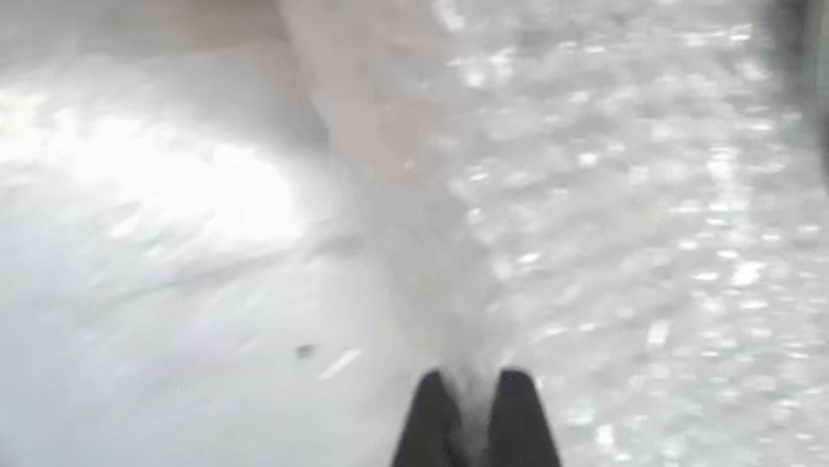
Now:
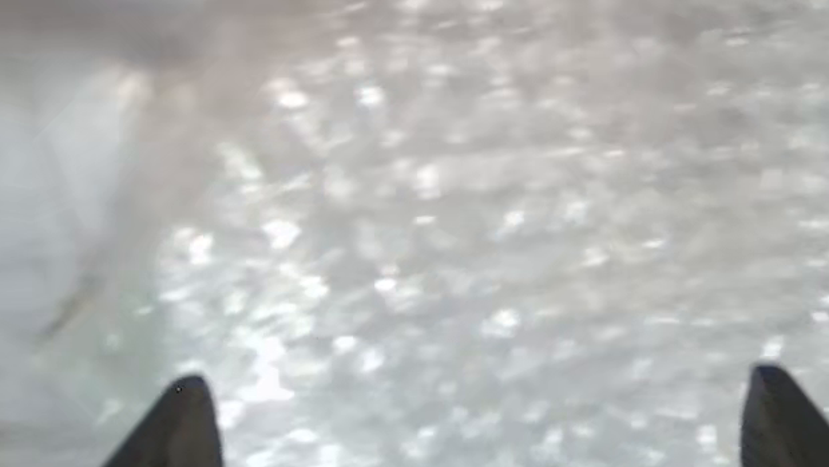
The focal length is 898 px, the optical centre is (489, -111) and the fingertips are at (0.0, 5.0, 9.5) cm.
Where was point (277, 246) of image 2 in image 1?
[123, 305]
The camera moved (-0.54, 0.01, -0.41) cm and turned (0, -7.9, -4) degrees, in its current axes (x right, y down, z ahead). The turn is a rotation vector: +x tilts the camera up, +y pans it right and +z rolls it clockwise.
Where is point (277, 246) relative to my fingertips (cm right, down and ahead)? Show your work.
Match in image 1: (123, 305)
Lens distortion: small
Without the rotation = (123, 305) rotated by (0, 7.9, 4) degrees = (234, 265)
Shift in x = 234 - 277 = -43 px
Pixels from centre = 234 - 489 = -255 px
Depth = (focal length * move right - pixels from centre * move ahead) / shift = (898 * (-0.54) - (-255) * (-0.41)) / (-43) = (-484.92 - 104.55) / (-43) = -589.47 / (-43) = 13.7 cm
Right of the camera: about -3.2 cm
Down from the camera: about 5.1 cm
Offset = (right, down, depth) - fingertips = (-3.2, 5.1, 13.7) - (0.0, 5.0, 9.5) = (-3.2, 0.1, 4.2) cm
Would the fingertips close on that exact spot? no
